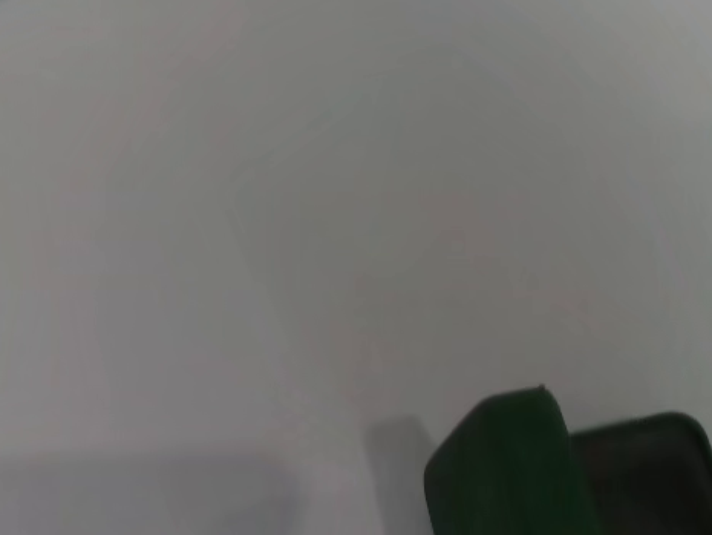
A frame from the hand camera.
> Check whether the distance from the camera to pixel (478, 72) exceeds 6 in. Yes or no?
yes
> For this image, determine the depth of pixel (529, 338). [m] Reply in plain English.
From where the picture was taken, pixel (529, 338) is about 0.304 m away.
